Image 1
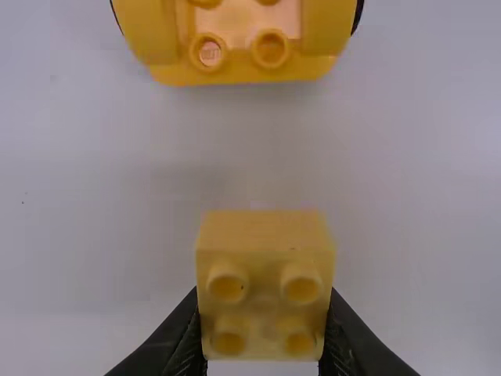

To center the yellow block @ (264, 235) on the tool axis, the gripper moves 0 inches to the right and 1 inch up.
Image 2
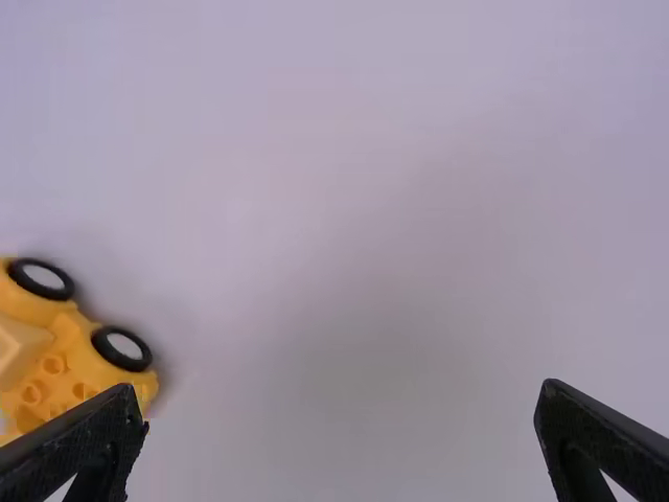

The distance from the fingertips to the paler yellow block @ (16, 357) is 5 inches.
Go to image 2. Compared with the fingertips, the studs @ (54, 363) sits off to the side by 5 inches to the left.
